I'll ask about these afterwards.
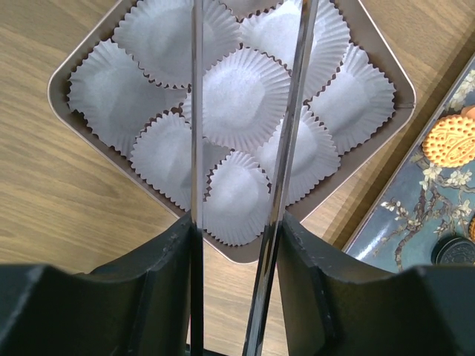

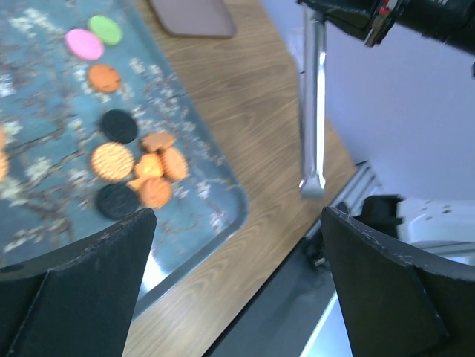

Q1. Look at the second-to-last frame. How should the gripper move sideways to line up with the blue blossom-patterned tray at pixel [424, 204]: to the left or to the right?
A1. right

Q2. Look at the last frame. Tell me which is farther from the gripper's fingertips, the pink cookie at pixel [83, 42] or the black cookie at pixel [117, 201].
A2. pink cookie

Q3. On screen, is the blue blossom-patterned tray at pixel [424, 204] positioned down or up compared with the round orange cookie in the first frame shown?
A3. down

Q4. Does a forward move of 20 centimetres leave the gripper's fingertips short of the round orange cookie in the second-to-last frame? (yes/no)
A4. No.

